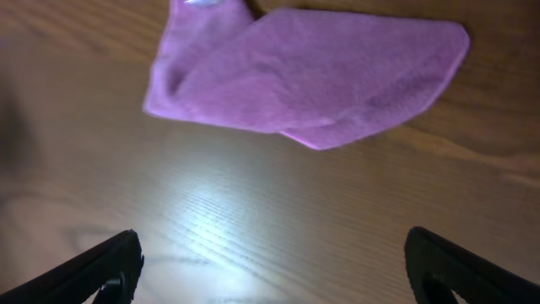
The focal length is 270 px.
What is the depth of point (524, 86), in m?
0.225
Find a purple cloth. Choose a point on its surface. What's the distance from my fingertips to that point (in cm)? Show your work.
Where the fingertips would meet: at (266, 251), depth: about 9.5 cm
Purple cloth: at (317, 76), depth: about 25.7 cm
Ahead = object depth - fingertip depth = 25.7 - 9.5 = 16.2 cm
Right of the fingertips: about 4.7 cm
Down from the fingertips: about -10.5 cm
Straight-line distance = sqrt(ahead^2 + right^2 + down^2) = sqrt(16.2^2 + 4.7^2 + (-10.5)^2) = 19.9 cm
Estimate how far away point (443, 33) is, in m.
0.233
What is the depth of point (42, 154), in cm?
32.7
